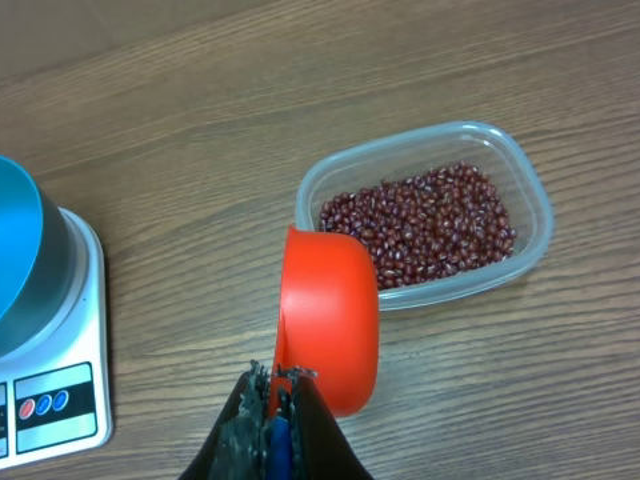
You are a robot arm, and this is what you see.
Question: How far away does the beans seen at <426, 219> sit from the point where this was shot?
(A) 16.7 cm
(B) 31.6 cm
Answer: (B) 31.6 cm

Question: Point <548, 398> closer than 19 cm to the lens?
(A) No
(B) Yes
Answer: (A) No

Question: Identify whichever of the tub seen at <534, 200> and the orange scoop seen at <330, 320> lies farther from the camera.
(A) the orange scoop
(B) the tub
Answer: (B) the tub

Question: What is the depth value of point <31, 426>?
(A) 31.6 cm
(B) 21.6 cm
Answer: (A) 31.6 cm

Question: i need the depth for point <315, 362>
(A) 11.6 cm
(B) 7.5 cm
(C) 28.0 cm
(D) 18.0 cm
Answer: (A) 11.6 cm

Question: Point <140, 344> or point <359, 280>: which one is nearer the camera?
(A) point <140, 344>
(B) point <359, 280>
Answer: (B) point <359, 280>

